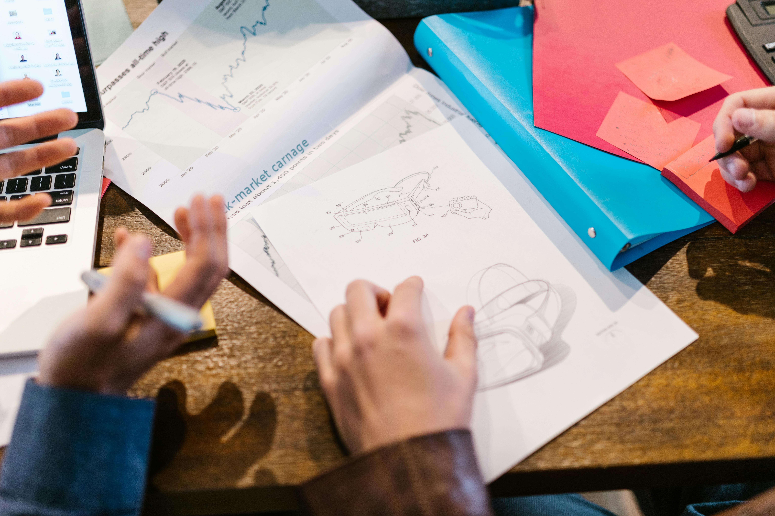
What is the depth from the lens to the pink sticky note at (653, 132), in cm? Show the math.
Opposite edges: (611, 105), (690, 148)
Actual size across the view ≈ 10.8 cm
Apparent size = √((690 - 611)² + (148 - 105)²) = 90 px
Focal length ≈ 470 px
Depth = focal length × actual size / apparent size = 470 × 10.8 / 90 = 56.4 cm
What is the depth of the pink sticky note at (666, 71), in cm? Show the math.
Opposite edges: (616, 64), (731, 77)
Actual size across the view ≈ 15.1 cm
Apparent size = √((731 - 616)² + (77 - 64)²) = 116 px
Depth = focal length × actual size / apparent size = 470 × 15.1 / 116 = 61.2 cm
